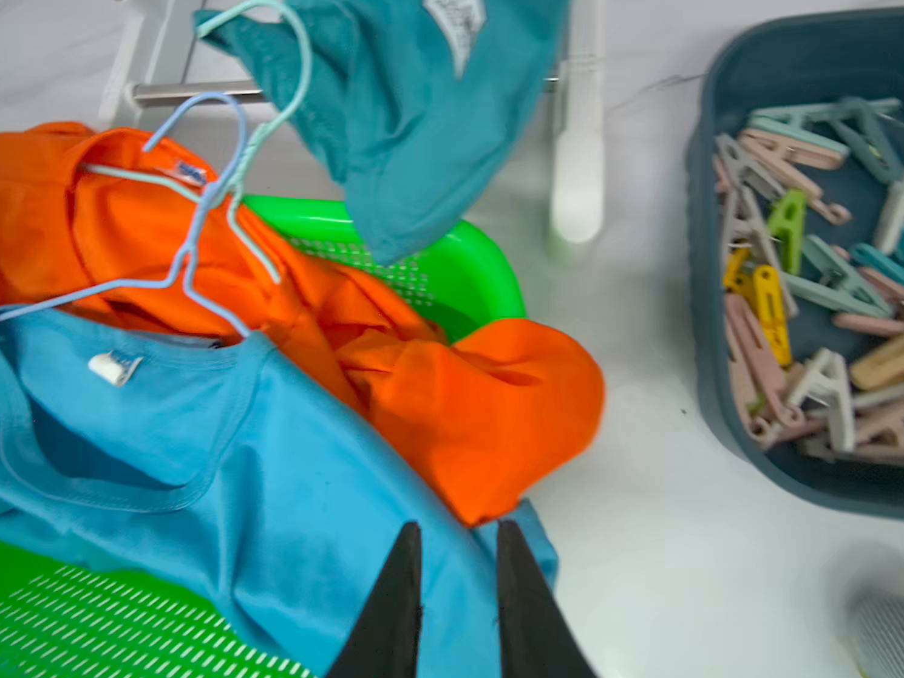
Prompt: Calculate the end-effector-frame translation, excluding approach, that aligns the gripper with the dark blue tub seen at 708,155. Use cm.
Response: right 14cm, up 6cm

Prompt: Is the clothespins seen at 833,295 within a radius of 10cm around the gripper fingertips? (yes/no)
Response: no

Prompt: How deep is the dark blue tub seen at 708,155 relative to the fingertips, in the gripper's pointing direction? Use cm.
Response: 17cm

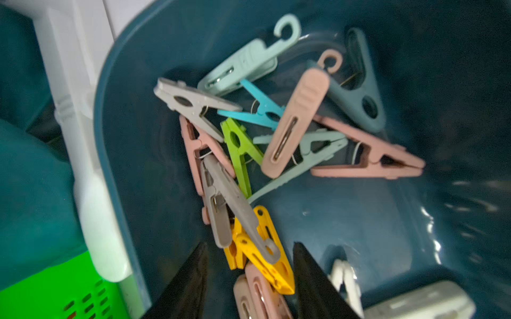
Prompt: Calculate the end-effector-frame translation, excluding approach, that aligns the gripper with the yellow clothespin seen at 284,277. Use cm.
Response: right 2cm, down 3cm

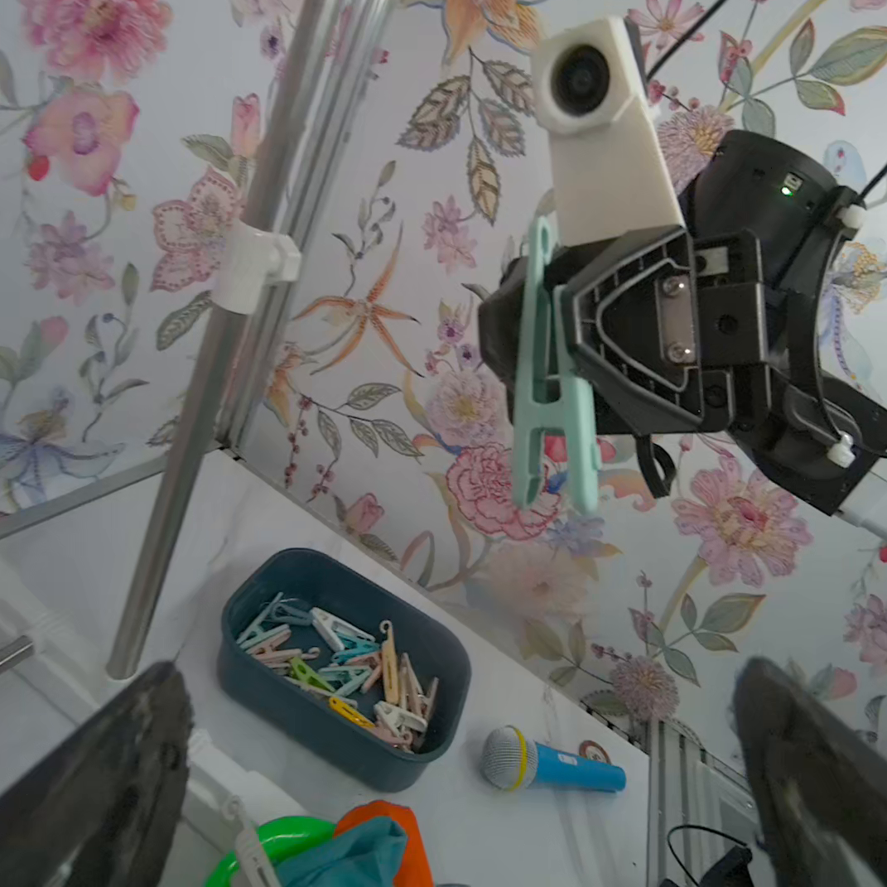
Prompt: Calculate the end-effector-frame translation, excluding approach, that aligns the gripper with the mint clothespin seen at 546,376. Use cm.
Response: right 2cm, up 2cm

